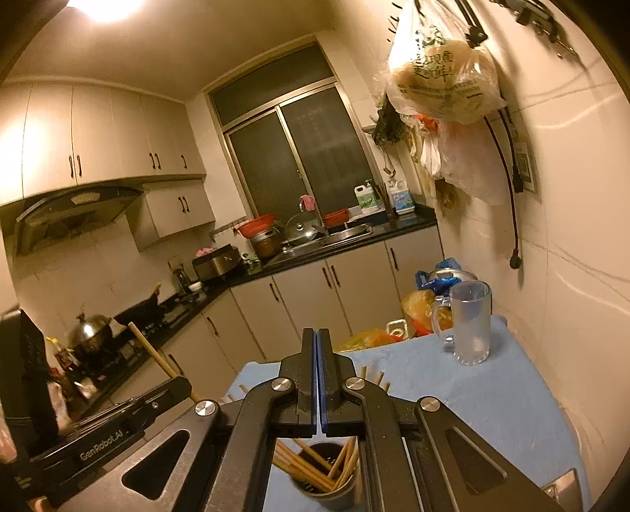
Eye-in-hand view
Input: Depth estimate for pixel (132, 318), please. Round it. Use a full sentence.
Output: Pixel (132, 318) sits 102 centimetres from the camera.
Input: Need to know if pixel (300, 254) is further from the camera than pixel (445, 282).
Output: Yes.
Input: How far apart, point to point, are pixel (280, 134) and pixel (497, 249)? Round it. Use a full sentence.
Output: The Euclidean distance from pixel (280, 134) to pixel (497, 249) measures 183 centimetres.
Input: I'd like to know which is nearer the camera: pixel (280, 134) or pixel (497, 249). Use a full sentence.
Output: Of pixel (280, 134) and pixel (497, 249), nearest the camera position is pixel (497, 249).
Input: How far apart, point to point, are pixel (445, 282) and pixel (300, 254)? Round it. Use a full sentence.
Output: A straight line from pixel (445, 282) to pixel (300, 254) would be 98 centimetres long.
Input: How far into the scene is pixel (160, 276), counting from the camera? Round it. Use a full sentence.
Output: Pixel (160, 276) has a depth from the camera of 163 centimetres.
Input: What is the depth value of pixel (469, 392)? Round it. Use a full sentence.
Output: The camera is separated from pixel (469, 392) by 31 centimetres.
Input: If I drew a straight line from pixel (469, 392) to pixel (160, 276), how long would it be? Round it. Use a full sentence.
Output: Pixel (469, 392) and pixel (160, 276) sit about 195 centimetres from each other.
